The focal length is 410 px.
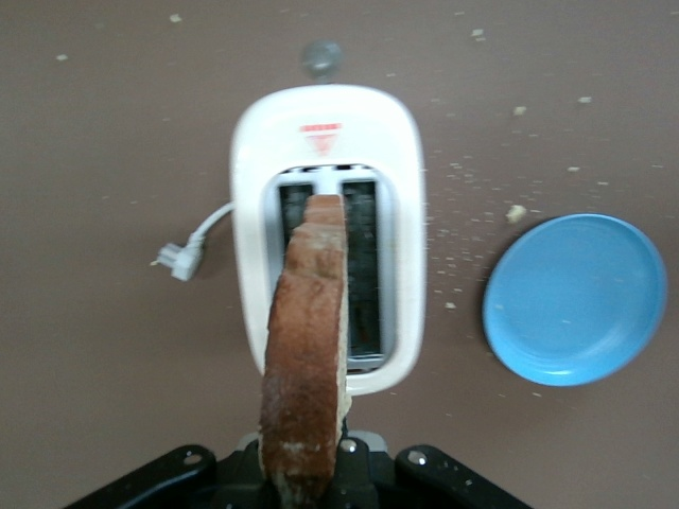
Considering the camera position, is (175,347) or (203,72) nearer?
(203,72)

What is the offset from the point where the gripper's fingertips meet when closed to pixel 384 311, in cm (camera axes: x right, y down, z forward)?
(4.0, -2.5, 12.6)

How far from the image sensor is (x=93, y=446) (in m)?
0.483

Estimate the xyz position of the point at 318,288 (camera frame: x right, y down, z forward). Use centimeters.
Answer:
(-0.6, 0.7, 9.8)

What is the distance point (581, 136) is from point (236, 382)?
46.0 cm

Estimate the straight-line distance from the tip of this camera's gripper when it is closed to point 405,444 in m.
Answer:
0.387

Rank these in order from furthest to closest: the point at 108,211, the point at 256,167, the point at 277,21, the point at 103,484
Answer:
the point at 103,484 → the point at 108,211 → the point at 277,21 → the point at 256,167

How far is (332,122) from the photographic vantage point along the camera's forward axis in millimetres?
254

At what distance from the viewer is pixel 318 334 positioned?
95mm

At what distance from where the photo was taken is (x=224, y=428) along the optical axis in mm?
486

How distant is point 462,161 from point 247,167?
249 mm

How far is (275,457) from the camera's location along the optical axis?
93 millimetres

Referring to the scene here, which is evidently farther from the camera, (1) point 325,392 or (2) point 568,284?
(2) point 568,284

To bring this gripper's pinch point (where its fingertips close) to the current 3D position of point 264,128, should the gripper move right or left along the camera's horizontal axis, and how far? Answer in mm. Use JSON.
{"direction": "left", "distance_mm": 38}

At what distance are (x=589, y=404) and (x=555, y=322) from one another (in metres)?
0.126

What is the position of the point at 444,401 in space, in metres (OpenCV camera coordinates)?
(0.121, 0.170, 0.490)

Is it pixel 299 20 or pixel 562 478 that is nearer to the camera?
pixel 299 20

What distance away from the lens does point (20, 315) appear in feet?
1.444

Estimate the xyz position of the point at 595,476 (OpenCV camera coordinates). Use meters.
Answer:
(0.325, 0.280, 0.524)

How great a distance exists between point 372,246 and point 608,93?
32.0cm

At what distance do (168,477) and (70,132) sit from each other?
0.411 meters

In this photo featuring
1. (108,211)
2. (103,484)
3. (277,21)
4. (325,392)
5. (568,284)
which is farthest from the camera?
(103,484)

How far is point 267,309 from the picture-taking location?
0.284 metres

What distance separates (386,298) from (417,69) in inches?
9.62

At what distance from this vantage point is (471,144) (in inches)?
16.50

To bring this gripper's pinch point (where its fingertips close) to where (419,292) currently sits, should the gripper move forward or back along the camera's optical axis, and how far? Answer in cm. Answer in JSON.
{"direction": "forward", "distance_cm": 12.5}

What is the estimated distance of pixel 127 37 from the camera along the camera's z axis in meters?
0.380
